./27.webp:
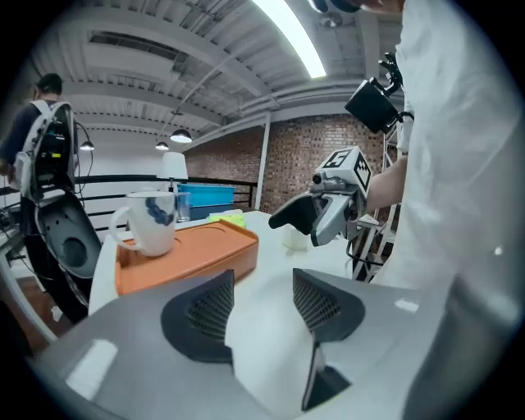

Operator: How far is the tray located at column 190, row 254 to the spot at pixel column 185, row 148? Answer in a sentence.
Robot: I'd say 6.24 metres.
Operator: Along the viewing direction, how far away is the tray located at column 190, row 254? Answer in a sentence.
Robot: It's 0.17 metres away.
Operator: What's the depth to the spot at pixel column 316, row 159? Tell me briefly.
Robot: Roughly 2.01 metres from the viewpoint.
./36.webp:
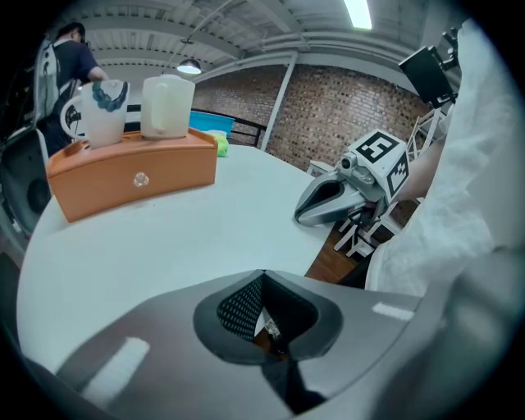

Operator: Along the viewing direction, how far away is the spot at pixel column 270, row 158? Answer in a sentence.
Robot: The spot at pixel column 270, row 158 sits about 0.59 metres away.
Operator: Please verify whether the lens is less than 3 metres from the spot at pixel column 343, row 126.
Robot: Yep
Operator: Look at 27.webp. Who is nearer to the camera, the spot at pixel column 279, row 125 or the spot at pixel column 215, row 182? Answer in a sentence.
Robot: The nearer one is the spot at pixel column 215, row 182.
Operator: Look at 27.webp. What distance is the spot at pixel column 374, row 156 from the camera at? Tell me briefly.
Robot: About 1.47 metres.
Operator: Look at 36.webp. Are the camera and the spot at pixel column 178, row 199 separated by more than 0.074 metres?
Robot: Yep
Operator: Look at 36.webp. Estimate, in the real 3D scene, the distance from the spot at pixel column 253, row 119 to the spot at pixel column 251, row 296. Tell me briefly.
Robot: Close to 3.10 metres.
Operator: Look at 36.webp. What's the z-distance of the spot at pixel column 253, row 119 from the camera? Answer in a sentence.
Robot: It's about 2.40 metres away.
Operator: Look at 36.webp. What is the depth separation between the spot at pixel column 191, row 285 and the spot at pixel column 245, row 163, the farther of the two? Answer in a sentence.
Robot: My estimate is 0.32 metres.
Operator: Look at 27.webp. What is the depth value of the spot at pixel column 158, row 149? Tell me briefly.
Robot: Approximately 3.80 metres.
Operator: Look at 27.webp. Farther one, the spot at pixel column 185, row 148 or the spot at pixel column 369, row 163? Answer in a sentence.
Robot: I think the spot at pixel column 185, row 148.
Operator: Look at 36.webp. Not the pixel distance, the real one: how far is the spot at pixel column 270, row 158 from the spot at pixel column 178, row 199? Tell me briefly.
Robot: Best guess: 0.52 metres.
